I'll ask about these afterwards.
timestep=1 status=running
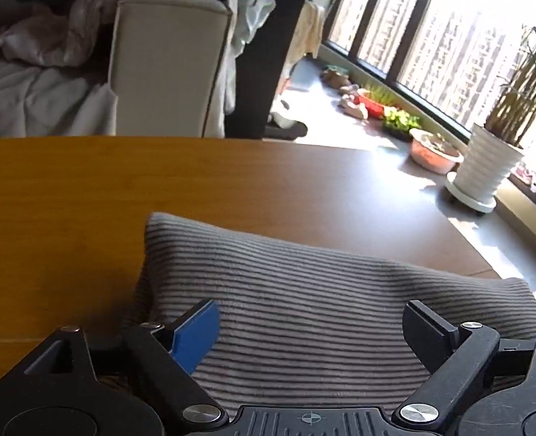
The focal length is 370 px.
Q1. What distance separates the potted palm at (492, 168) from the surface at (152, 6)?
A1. Around 5.4 feet.

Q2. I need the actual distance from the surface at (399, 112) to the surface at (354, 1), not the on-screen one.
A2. Around 5.7 feet.

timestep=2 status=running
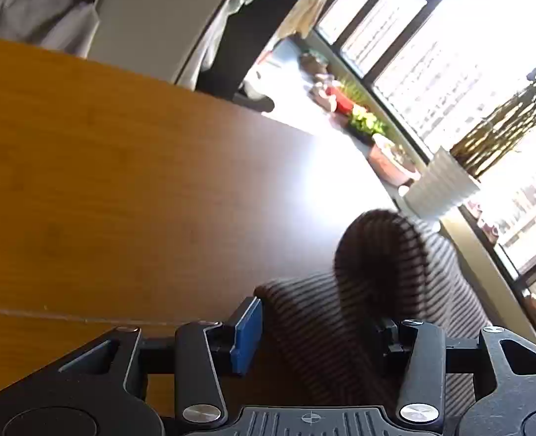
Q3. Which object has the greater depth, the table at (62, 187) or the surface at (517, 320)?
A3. The surface at (517, 320).

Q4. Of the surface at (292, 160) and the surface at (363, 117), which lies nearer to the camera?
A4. The surface at (292, 160).

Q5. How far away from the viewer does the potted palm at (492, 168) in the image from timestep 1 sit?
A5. Around 5.1 feet.

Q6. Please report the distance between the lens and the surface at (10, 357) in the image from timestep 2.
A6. Around 0.4 feet.

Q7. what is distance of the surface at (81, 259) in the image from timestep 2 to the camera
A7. Around 0.6 feet.

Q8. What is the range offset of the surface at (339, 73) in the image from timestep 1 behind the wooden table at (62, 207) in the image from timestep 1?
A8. Around 8.7 feet.

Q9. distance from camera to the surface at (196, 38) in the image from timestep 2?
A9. Around 2.2 feet.

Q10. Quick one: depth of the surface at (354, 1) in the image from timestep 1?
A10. Around 10.6 feet.

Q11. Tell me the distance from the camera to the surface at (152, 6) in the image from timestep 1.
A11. Around 2.0 feet.

